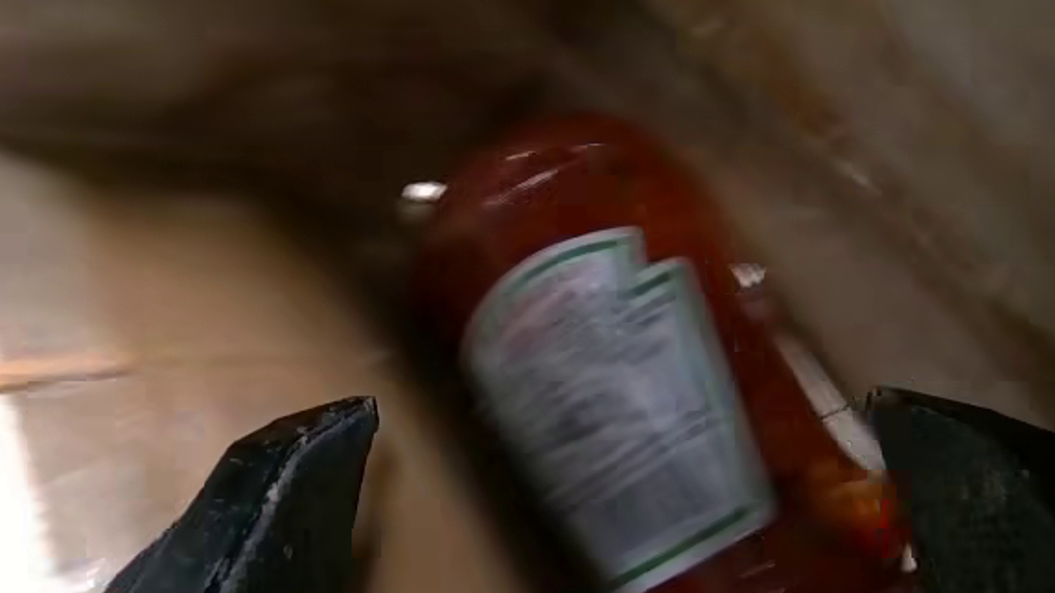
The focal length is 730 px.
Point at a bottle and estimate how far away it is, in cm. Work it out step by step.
Location: (591, 297)
Opposite edges: (533, 479), (773, 339)
Span in the image = sqrt((773 - 533)^2 + (479 - 339)^2) = 278 px
True span ≈ 4.7 cm
Depth = focal length * true span / span in the image = 730 * 4.7 / 278 = 12.3 cm
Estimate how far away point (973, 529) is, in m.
0.081
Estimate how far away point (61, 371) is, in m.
0.093
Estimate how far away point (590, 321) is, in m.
0.118
